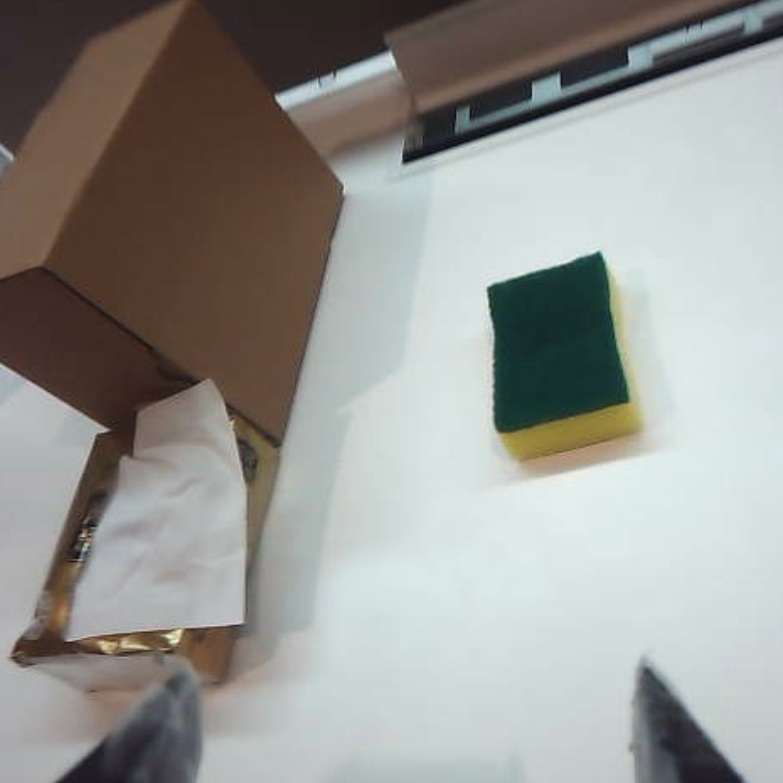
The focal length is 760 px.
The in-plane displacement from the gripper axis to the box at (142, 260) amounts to 0.178 metres to the left and 0.075 metres down.
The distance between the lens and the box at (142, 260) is 0.398 metres.
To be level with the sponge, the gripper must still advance 0.260 metres.
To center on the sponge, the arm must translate right.
